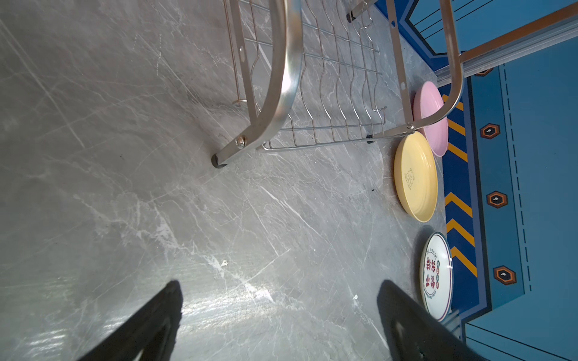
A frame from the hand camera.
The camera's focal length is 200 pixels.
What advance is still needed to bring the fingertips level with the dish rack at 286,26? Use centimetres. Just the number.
5.8
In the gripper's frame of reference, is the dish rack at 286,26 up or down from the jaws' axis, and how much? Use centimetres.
up 10.5
